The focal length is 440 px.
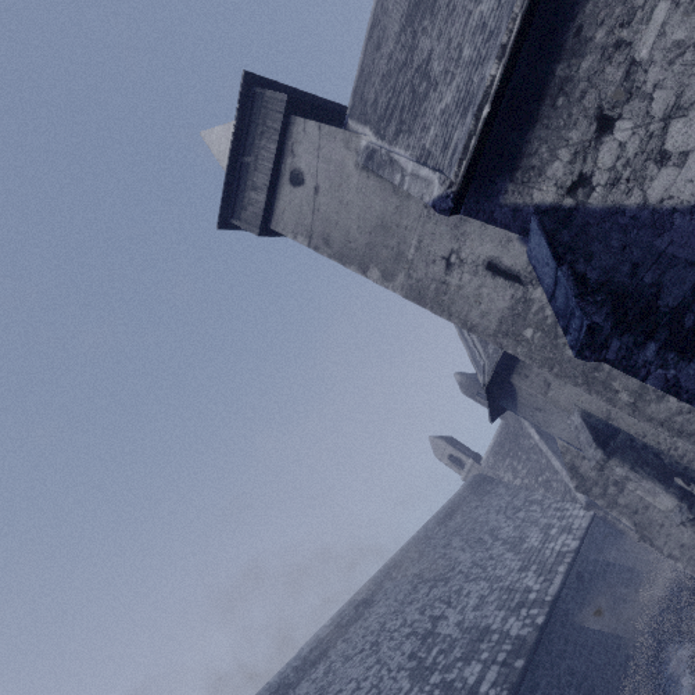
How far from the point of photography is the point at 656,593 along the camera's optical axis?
16.8 meters

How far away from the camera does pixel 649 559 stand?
20.3 m

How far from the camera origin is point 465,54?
6363 millimetres

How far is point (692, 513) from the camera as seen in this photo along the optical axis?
1035 centimetres

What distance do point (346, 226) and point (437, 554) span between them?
734 inches

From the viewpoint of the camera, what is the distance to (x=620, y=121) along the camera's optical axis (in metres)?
5.05

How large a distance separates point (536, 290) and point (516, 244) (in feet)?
3.01

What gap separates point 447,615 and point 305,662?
5.96 m

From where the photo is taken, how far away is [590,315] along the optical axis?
4722 millimetres

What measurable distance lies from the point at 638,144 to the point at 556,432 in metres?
11.4

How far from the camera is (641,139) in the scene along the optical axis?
497 cm

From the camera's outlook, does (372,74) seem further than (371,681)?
No

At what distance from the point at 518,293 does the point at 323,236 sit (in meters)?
5.05

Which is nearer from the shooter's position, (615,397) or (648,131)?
(648,131)

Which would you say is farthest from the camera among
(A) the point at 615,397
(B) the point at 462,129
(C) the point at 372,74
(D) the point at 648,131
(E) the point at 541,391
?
(E) the point at 541,391

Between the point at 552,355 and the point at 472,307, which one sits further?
the point at 472,307

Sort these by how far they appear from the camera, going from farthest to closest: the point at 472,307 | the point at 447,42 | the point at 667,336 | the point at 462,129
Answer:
the point at 472,307, the point at 447,42, the point at 462,129, the point at 667,336

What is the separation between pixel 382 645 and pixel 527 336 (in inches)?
584

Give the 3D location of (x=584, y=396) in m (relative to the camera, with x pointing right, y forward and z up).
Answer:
(6.18, 12.15, -1.21)

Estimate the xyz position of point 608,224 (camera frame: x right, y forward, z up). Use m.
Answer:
(3.03, 5.29, 1.46)

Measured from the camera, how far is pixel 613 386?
25.8 feet

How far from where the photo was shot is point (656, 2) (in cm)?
463

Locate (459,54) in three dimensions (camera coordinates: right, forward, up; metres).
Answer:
(1.69, 6.51, 4.43)
